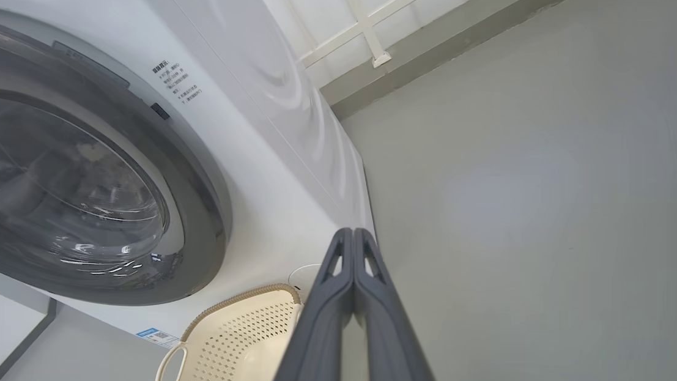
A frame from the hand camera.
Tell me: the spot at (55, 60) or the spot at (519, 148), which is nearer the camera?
spot at (55, 60)
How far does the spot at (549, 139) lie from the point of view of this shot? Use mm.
582
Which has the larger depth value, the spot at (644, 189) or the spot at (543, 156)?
spot at (543, 156)
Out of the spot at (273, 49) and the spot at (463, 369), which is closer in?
spot at (463, 369)
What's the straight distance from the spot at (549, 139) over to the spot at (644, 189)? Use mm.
194
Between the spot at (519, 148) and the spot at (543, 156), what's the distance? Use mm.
56
